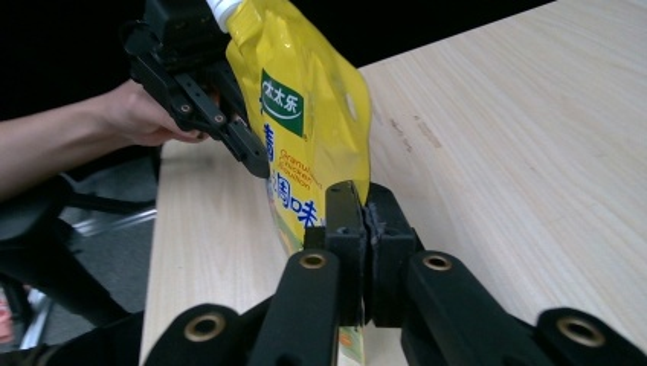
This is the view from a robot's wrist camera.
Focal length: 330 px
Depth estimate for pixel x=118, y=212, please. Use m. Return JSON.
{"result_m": 1.223}

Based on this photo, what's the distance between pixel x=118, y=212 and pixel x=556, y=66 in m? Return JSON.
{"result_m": 1.354}

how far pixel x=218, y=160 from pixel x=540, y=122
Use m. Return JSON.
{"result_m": 0.326}

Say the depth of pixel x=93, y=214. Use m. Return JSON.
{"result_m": 1.294}

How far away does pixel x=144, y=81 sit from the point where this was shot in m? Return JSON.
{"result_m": 0.235}

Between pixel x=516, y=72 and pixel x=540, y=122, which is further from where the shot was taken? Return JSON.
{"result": "pixel x=516, y=72"}

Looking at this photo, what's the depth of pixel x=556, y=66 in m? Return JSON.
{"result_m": 0.344}

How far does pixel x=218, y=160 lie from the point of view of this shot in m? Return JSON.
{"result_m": 0.372}

